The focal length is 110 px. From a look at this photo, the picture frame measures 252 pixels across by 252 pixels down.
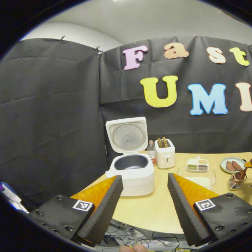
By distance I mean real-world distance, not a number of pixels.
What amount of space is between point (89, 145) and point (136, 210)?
2.817 ft

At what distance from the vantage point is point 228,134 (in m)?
0.71

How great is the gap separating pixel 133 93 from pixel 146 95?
140 millimetres

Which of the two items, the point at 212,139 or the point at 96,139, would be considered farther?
the point at 96,139

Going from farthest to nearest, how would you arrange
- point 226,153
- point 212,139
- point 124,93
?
point 124,93
point 212,139
point 226,153

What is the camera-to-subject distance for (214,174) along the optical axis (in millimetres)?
501

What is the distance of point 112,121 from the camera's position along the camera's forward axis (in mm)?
695

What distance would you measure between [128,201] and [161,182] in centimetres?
25.1

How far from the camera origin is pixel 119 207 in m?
0.45

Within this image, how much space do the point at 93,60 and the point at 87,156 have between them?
1.31m

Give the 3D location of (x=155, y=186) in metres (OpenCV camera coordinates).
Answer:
(0.165, 0.423, 0.572)

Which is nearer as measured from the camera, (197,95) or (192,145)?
(197,95)

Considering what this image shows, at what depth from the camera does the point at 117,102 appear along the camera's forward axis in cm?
119.7

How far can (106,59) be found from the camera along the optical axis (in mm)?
1201

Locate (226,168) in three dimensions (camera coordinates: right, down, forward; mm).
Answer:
(668, 338, 471)

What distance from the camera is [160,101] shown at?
99.1 cm

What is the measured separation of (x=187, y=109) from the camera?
88.8 cm

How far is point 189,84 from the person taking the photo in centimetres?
83.3

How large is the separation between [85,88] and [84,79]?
132 millimetres

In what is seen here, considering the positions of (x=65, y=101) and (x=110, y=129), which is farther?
(x=65, y=101)

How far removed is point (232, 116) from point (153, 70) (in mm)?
931

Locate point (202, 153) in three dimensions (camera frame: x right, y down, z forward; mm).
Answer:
(740, 310, 878)

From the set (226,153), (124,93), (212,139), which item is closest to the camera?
(226,153)
